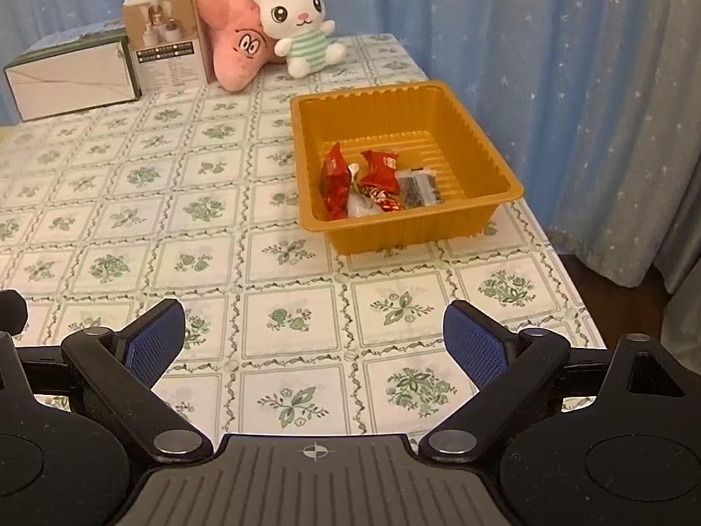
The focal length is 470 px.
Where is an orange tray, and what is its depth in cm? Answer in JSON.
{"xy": [418, 121], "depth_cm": 62.9}
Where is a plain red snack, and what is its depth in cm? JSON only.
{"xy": [334, 177], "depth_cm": 48.1}
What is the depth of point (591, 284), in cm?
126.7
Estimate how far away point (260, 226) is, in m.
0.514
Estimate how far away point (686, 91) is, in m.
0.845
